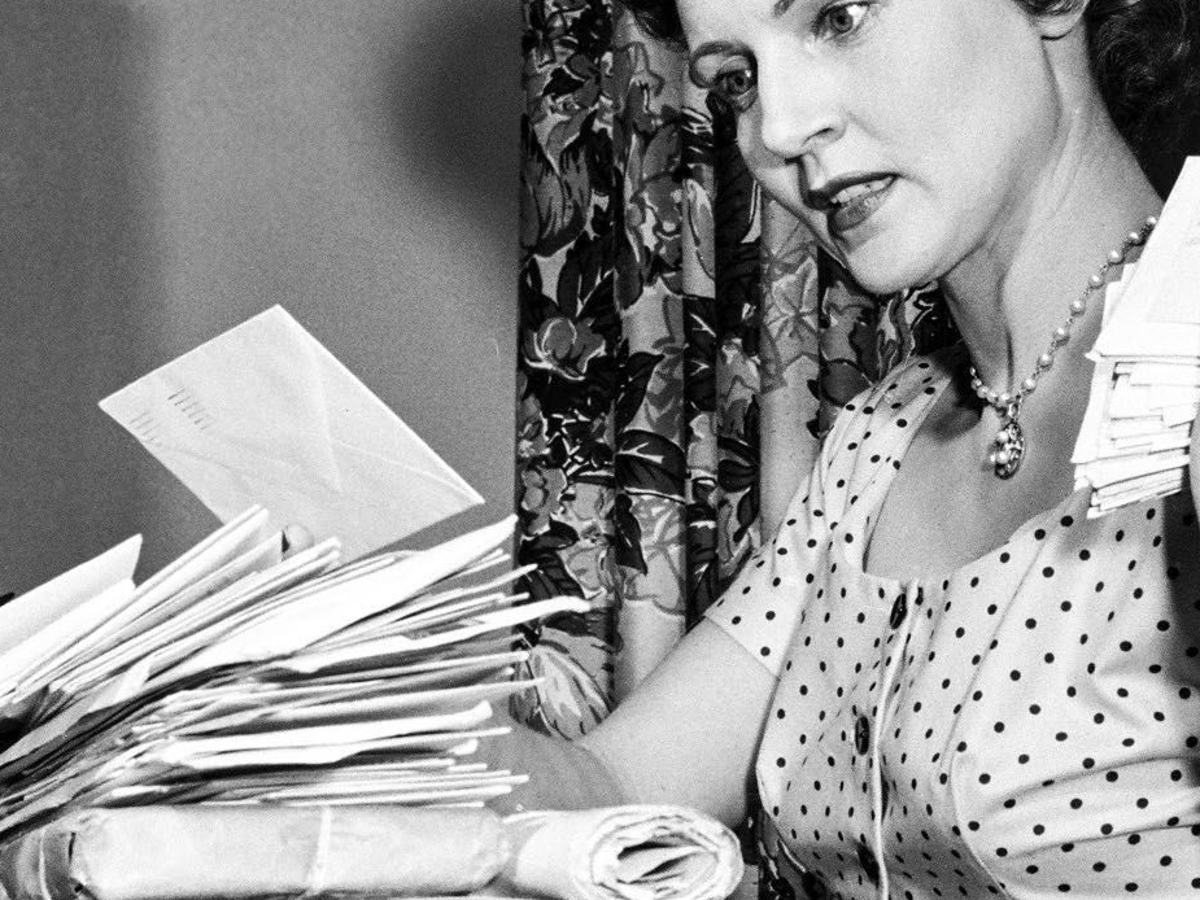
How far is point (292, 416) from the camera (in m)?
1.335
